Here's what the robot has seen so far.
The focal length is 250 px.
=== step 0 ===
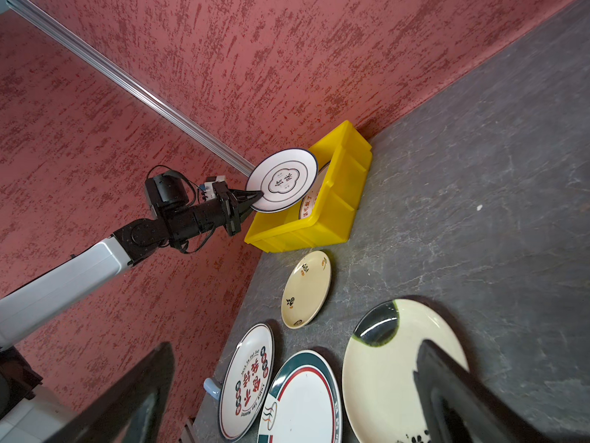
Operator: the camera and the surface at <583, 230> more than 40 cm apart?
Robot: no
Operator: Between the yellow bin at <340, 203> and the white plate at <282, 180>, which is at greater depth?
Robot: white plate
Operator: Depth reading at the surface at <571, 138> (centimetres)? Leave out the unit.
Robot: 26.0
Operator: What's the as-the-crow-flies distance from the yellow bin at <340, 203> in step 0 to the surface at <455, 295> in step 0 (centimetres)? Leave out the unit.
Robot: 24.9
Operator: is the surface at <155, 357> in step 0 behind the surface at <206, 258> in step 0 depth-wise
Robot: no
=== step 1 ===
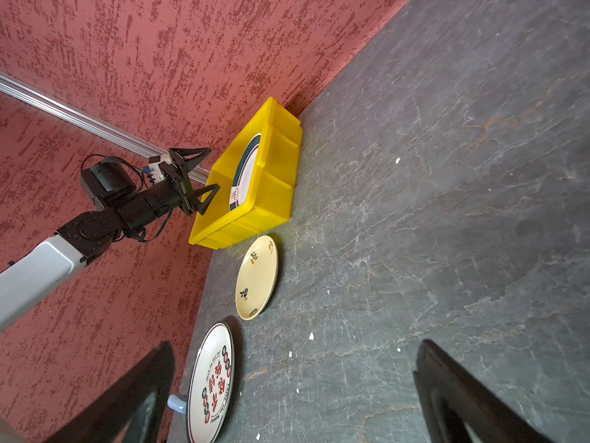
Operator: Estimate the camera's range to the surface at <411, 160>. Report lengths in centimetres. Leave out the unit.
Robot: 29.7
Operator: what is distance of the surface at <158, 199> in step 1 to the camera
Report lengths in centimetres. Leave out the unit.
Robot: 47.3
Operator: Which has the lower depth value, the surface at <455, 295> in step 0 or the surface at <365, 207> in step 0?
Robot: surface at <455, 295> in step 0
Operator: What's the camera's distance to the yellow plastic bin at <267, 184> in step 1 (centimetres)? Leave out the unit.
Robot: 45.2
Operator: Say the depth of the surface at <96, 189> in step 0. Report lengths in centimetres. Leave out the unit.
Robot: 68.2
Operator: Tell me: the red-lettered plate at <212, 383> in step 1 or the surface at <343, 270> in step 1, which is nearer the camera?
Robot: surface at <343, 270> in step 1
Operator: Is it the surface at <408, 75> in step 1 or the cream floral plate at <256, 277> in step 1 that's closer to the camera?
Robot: surface at <408, 75> in step 1
